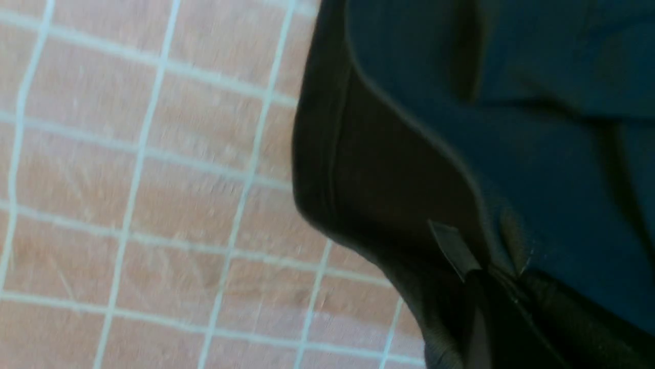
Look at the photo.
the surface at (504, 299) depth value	10 centimeters
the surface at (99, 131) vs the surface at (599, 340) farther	the surface at (99, 131)
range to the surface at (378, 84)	22 centimeters
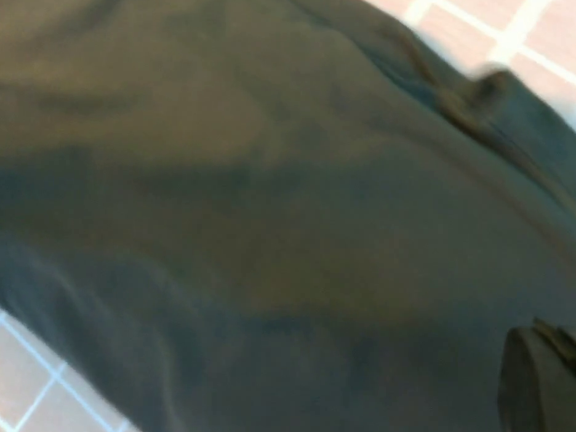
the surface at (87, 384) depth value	31 centimeters
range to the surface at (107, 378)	30 centimeters
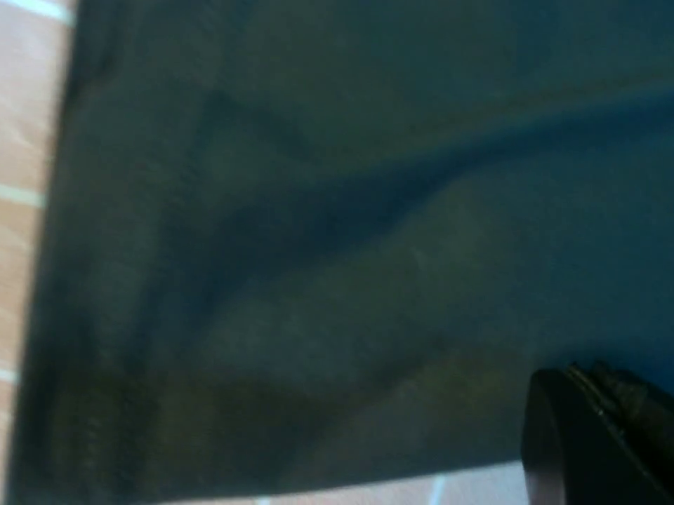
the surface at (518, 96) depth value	16 centimeters
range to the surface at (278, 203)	15 centimeters
